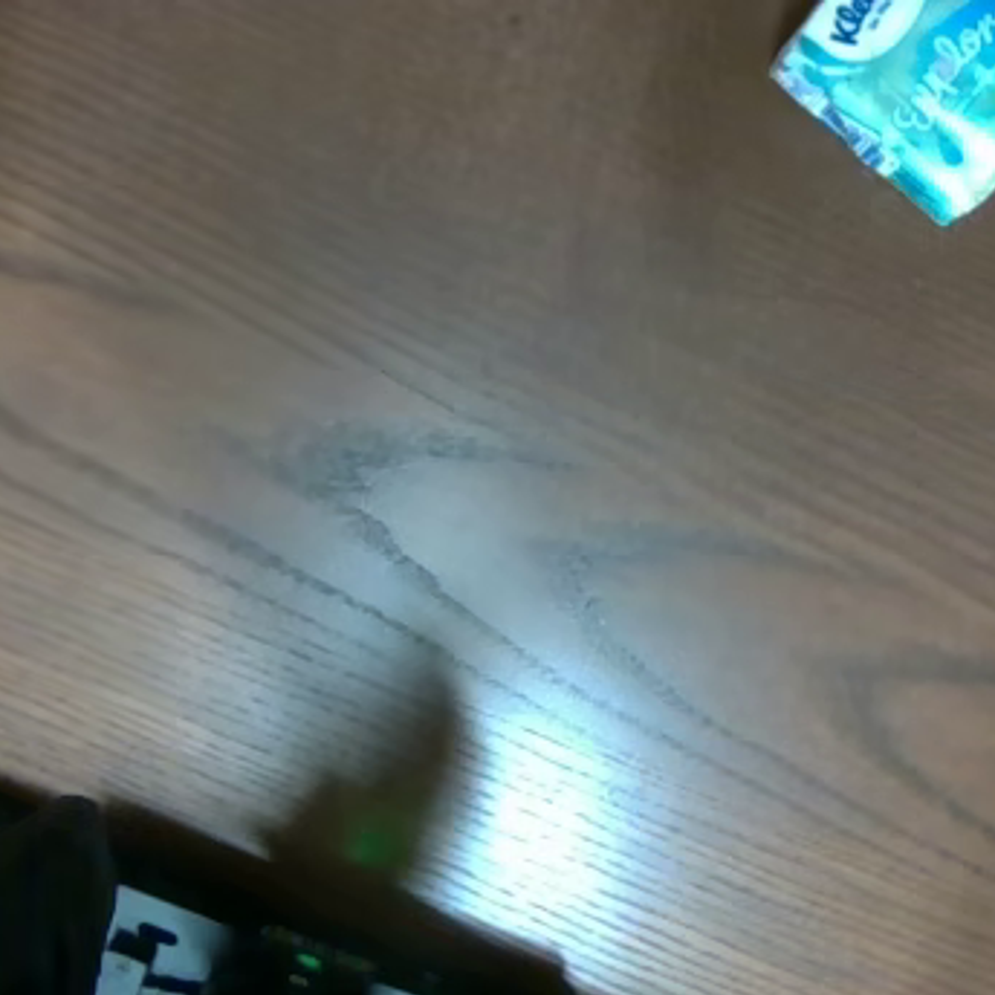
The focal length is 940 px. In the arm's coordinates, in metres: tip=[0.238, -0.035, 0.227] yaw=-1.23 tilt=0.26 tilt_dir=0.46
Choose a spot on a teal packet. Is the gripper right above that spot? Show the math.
Teal packet: pixel (935, 82)
Going straight down, the gripper lands at: (569, 486)
Gap right in the picture ~ 0.104 m
Gap up in the picture ~ 0.125 m
Picture right, in the arm's axes = (cos(yaw), sin(yaw)) = (cos(-1.23), sin(-1.23)) = (0.334, -0.942)
Picture up, in the arm's axes = (-sin(yaw), cos(yaw)) = (0.942, 0.334)
Move = gap right * picture right + gap up * picture up = 0.104 * (0.334, -0.942) + 0.125 * (0.942, 0.334) = (0.152, -0.056) m
Target = tip + move = (0.238, -0.035) + (0.152, -0.056) = (0.390, -0.091) m
Distance to move = sqrt(0.152**2 + (-0.056)**2) = 0.162 m
Lined up (within 0.02 m)? 0.162 >= 0.02, so no
